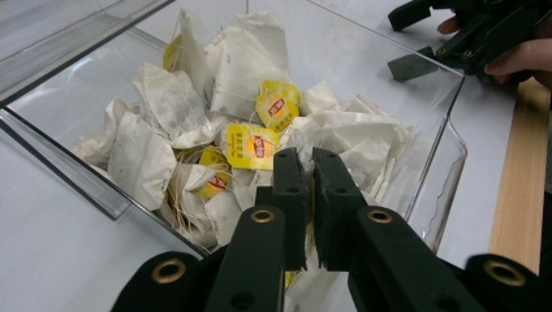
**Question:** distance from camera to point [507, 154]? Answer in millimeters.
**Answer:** 263

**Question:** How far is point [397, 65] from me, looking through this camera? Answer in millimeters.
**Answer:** 262

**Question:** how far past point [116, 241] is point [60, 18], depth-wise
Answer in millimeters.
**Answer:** 104

